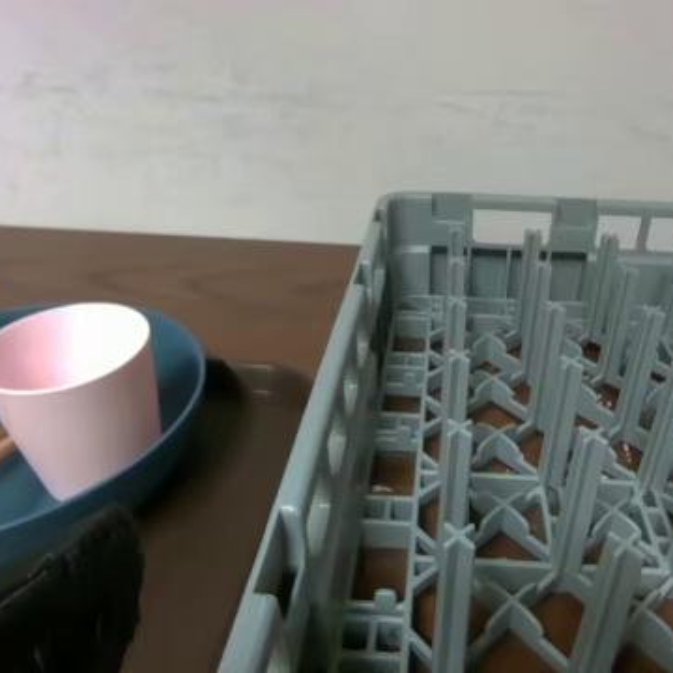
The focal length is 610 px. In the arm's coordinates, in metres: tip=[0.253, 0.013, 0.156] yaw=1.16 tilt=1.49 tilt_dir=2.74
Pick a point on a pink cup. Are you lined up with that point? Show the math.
Pink cup: at (64, 365)
Where the gripper would land if it went straight down: below the picture
Gap right in the picture: about -0.188 m
Gap up in the picture: about 0.195 m
Picture right, in the arm's axes = (cos(yaw), sin(yaw)) = (cos(1.16), sin(1.16)) = (0.399, 0.917)
Picture up, in the arm's axes = (-sin(yaw), cos(yaw)) = (-0.917, 0.399)
Move = gap right * picture right + gap up * picture up = -0.188 * (0.399, 0.917) + 0.195 * (-0.917, 0.399) = (-0.254, -0.095) m
Goal = tip + move = (0.253, 0.013) + (-0.254, -0.095) = (-0.001, -0.082) m
Length of the move = sqrt((-0.254)^2 + (-0.095)^2) = 0.271 m
Lined up (within 0.02 m)? 0.271 >= 0.02, so no
